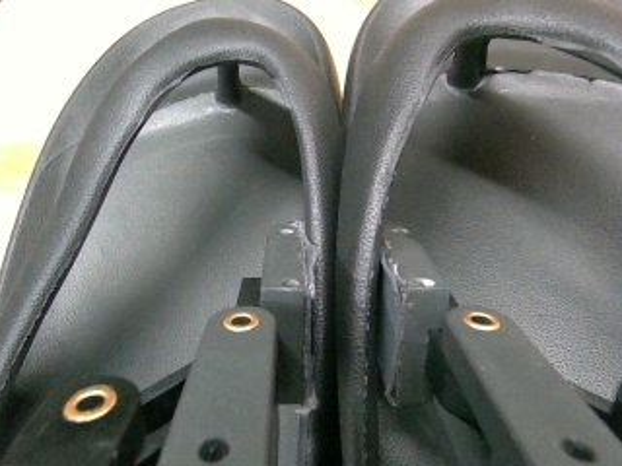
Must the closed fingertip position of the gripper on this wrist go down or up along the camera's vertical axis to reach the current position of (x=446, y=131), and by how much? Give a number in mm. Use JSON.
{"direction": "up", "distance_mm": 49}

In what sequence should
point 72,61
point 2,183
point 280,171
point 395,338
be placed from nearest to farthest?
1. point 395,338
2. point 280,171
3. point 2,183
4. point 72,61

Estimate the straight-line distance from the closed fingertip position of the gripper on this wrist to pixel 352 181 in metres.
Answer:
0.021

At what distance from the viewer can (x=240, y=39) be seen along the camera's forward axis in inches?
5.42

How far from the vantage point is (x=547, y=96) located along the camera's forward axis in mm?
179

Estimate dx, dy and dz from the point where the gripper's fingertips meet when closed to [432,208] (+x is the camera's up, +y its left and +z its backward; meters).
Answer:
(0.016, -0.040, -0.051)

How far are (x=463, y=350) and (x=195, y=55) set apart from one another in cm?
11.9

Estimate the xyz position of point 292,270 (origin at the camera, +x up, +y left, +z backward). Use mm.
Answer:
(-8, 4, -95)

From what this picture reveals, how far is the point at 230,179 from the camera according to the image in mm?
201

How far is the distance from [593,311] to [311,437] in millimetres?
100

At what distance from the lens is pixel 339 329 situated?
0.331 ft

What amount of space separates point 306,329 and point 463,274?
0.076 metres

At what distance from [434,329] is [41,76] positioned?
33.6 cm

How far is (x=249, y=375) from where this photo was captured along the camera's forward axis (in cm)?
6.5

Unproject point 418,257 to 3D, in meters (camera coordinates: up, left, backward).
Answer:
(-0.005, -0.024, -0.096)

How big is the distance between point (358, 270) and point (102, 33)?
11.77 inches

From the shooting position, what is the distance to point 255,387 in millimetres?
62

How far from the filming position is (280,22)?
0.187 meters

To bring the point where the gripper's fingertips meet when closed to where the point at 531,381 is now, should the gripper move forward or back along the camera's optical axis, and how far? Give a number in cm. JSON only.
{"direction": "back", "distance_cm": 4.9}

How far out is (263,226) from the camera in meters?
0.185

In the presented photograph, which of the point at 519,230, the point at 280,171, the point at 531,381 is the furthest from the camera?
the point at 280,171

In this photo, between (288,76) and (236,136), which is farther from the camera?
(236,136)

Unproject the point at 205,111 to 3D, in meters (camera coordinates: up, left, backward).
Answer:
(0.063, 0.055, -0.217)

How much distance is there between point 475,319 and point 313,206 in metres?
0.061

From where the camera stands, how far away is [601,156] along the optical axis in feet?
0.546

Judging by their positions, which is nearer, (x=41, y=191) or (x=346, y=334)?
(x=346, y=334)

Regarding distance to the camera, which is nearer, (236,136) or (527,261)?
(527,261)
